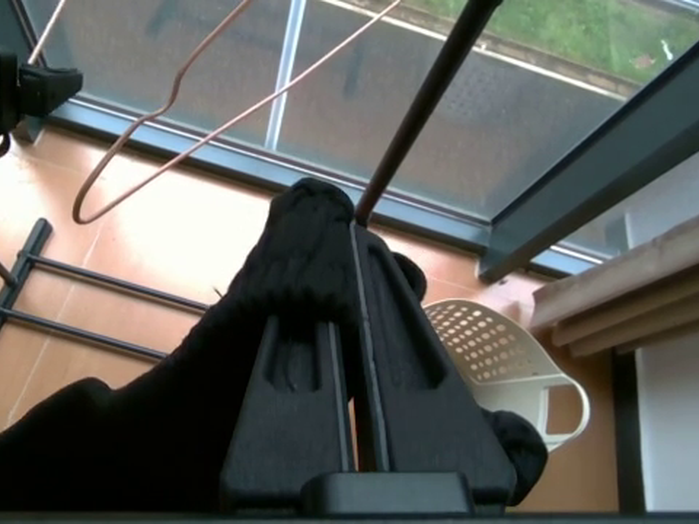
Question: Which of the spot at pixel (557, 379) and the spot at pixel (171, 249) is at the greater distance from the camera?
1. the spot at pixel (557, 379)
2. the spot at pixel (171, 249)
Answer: 2. the spot at pixel (171, 249)

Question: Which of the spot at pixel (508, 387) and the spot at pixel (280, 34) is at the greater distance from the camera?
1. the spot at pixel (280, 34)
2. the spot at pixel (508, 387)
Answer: 2. the spot at pixel (508, 387)

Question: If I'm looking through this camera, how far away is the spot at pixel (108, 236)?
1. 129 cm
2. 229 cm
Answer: 1. 129 cm

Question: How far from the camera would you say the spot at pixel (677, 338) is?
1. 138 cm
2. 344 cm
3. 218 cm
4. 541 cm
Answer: 1. 138 cm

